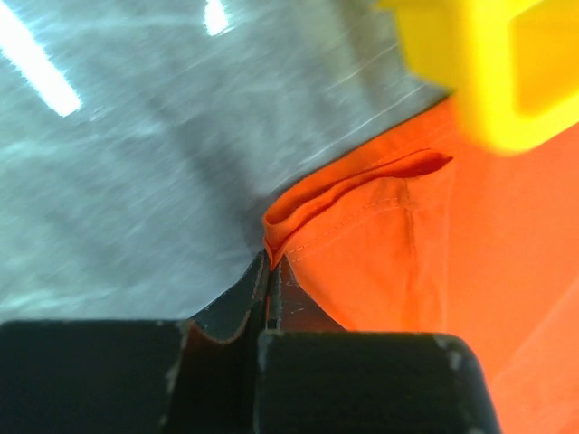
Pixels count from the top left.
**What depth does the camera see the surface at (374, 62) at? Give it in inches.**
5.7 in.

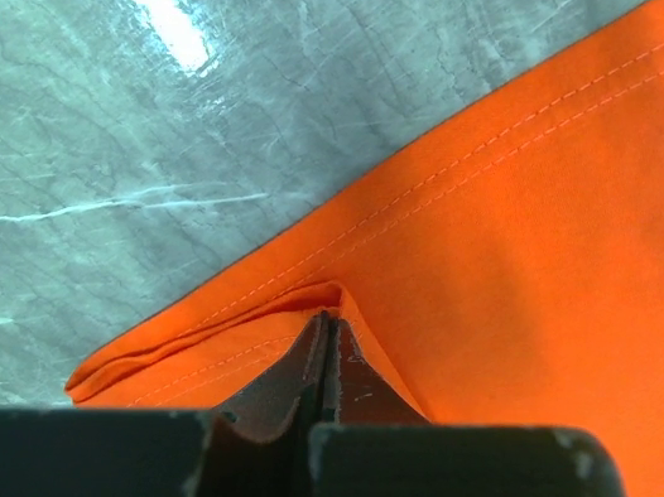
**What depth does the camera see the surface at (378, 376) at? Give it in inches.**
3.8 in.

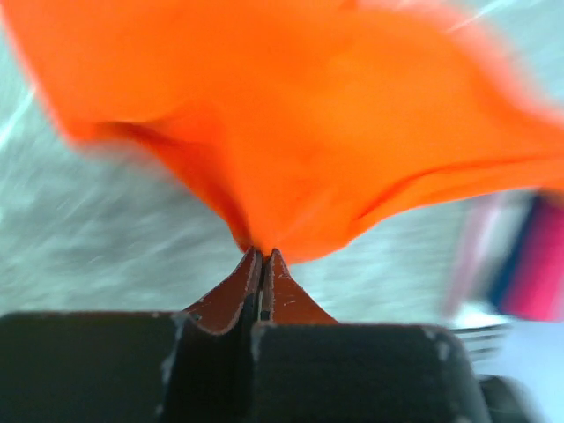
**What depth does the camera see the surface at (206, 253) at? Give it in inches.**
11.1 in.

